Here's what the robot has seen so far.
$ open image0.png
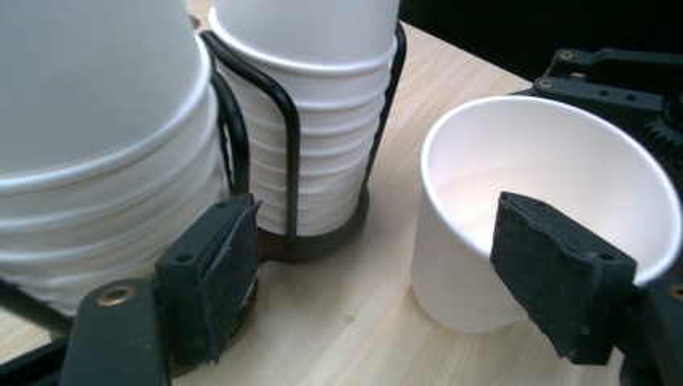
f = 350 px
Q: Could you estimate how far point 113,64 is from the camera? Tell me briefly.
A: It's roughly 3.0 in from the lens.
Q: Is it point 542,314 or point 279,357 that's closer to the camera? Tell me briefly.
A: Point 542,314.
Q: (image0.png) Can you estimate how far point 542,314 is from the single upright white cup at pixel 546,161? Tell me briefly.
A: Looks like 4.4 in.
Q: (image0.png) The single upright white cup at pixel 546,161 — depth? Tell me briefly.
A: Looks like 6.6 in.
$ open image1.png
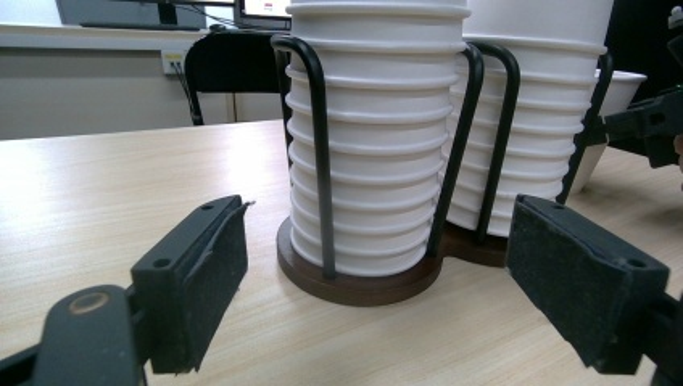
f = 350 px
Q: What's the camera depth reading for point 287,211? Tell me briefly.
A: It's roughly 11.0 in from the lens.
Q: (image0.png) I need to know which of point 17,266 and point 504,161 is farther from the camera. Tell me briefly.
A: Point 504,161, it's more distant.
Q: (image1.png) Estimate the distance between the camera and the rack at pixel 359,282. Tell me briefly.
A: Looks like 7.4 in.
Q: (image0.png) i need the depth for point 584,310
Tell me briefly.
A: About 2.6 in.
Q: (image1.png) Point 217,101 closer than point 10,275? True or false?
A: False.
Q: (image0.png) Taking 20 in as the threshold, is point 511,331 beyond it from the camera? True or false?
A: False.
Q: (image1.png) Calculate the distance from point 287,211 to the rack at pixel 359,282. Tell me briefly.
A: I get 4.3 in.
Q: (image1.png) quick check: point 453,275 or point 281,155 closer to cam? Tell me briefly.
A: Point 453,275 is closer to the camera.
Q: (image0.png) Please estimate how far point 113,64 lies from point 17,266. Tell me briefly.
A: Just about 2.6 in.
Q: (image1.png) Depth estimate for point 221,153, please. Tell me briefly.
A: Approximately 15.3 in.
